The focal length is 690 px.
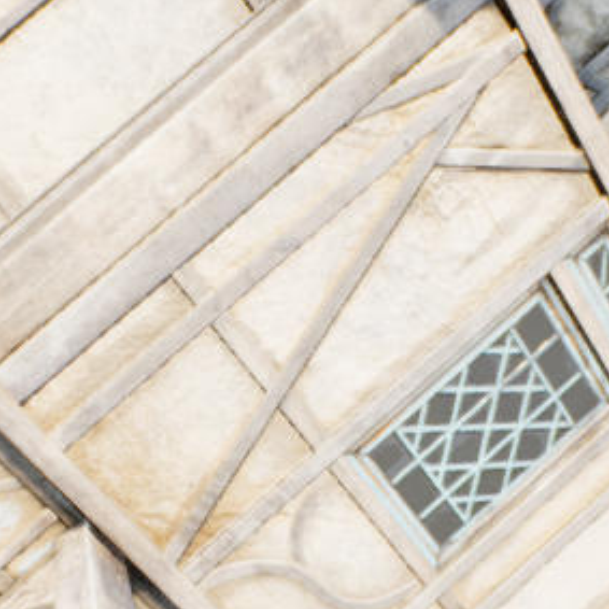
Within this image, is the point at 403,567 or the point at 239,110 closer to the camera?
the point at 239,110

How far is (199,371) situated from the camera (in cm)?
305

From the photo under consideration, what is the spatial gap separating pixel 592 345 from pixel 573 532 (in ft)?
3.34

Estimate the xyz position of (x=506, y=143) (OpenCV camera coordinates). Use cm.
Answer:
(92, -71, 350)

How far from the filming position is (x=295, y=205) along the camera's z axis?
317 cm

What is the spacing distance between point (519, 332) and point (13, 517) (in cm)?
263

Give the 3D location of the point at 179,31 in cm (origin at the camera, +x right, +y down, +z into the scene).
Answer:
(-72, -148, 411)

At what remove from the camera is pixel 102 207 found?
2.88 m

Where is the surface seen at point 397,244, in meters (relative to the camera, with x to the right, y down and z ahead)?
(0.41, -0.25, 3.34)

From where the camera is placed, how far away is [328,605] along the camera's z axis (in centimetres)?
334

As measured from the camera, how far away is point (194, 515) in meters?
3.05

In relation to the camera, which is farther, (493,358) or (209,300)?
(493,358)

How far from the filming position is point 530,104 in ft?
11.6

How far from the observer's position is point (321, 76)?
318cm

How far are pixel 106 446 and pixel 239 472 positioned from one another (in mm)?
635

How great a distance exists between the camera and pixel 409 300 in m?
3.38

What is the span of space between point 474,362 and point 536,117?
1166 mm

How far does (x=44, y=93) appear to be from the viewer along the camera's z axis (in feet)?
12.7

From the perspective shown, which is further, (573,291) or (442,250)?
(573,291)

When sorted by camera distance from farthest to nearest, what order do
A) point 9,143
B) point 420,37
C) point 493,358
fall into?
point 9,143 → point 493,358 → point 420,37

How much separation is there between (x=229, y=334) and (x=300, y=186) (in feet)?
2.36

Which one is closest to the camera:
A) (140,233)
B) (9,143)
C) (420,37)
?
(140,233)

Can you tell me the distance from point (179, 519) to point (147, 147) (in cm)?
164
